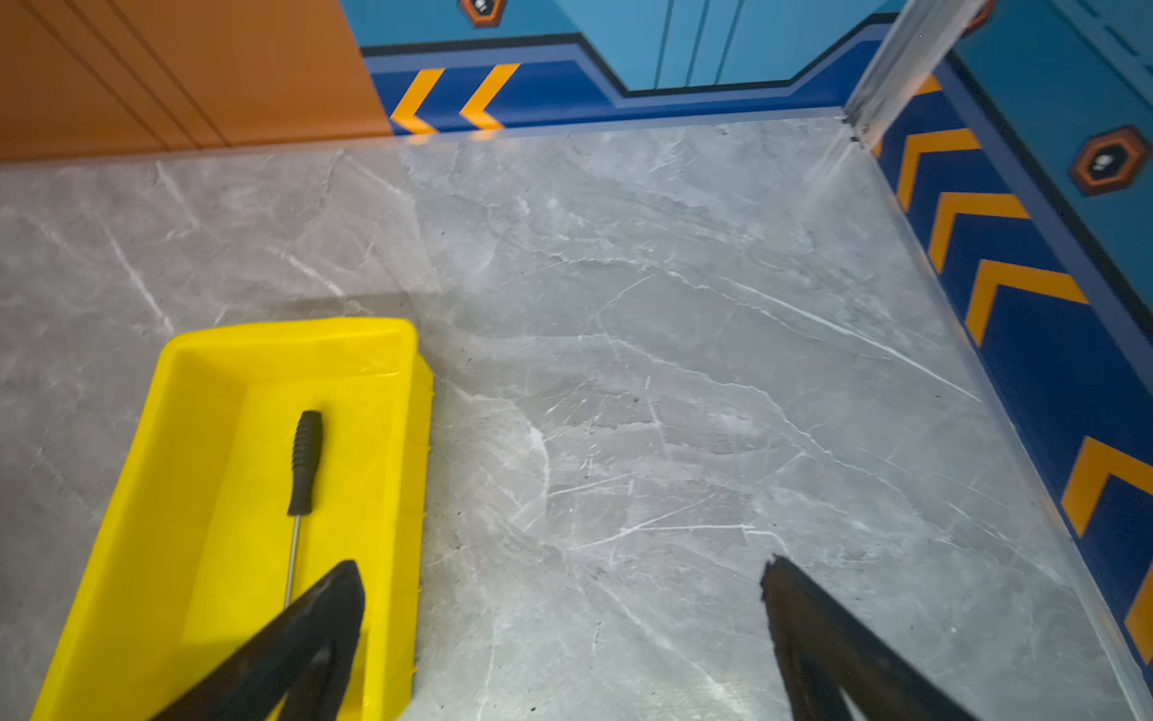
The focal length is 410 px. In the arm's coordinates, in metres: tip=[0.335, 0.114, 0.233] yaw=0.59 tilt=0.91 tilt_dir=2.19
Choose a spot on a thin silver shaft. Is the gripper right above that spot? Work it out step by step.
Thin silver shaft: pixel (298, 517)
Spot straight below the gripper: (572, 563)
Error right in the image ~ -0.207 m
Error up in the image ~ 0.031 m
Image right, in the arm's axes = (cos(yaw), sin(yaw)) = (cos(0.59), sin(0.59)) = (0.831, 0.556)
Image up, in the arm's axes = (-sin(yaw), cos(yaw)) = (-0.556, 0.831)
Move = error right * image right + error up * image up = -0.207 * (0.831, 0.556) + 0.031 * (-0.556, 0.831) = (-0.189, -0.089) m
Goal = tip + move = (0.335, 0.114) + (-0.189, -0.089) = (0.146, 0.025) m
Length of the move = sqrt((-0.189)**2 + (-0.089)**2) = 0.209 m
Lined up (within 0.02 m)? 0.209 >= 0.02, so no
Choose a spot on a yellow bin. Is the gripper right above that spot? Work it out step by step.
Yellow bin: pixel (182, 587)
Spot straight below the gripper: (572, 563)
Error right in the image ~ -0.278 m
Error up in the image ~ -0.012 m
Image right, in the arm's axes = (cos(yaw), sin(yaw)) = (cos(0.59), sin(0.59)) = (0.831, 0.556)
Image up, in the arm's axes = (-sin(yaw), cos(yaw)) = (-0.556, 0.831)
Move = error right * image right + error up * image up = -0.278 * (0.831, 0.556) + (-0.012) * (-0.556, 0.831) = (-0.224, -0.165) m
Goal = tip + move = (0.335, 0.114) + (-0.224, -0.165) = (0.111, -0.051) m
Length of the move = sqrt((-0.224)**2 + (-0.165)**2) = 0.278 m
Lined up (within 0.02 m)? 0.278 >= 0.02, so no
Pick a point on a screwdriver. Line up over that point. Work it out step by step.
Screwdriver: pixel (310, 431)
Spot straight below the gripper: (572, 563)
Error right in the image ~ -0.206 m
Error up in the image ~ 0.089 m
Image right, in the arm's axes = (cos(yaw), sin(yaw)) = (cos(0.59), sin(0.59)) = (0.831, 0.556)
Image up, in the arm's axes = (-sin(yaw), cos(yaw)) = (-0.556, 0.831)
Move = error right * image right + error up * image up = -0.206 * (0.831, 0.556) + 0.089 * (-0.556, 0.831) = (-0.221, -0.041) m
Goal = tip + move = (0.335, 0.114) + (-0.221, -0.041) = (0.114, 0.073) m
Length of the move = sqrt((-0.221)**2 + (-0.041)**2) = 0.225 m
Lined up before the move (within 0.02 m)? 0.225 >= 0.02, so no
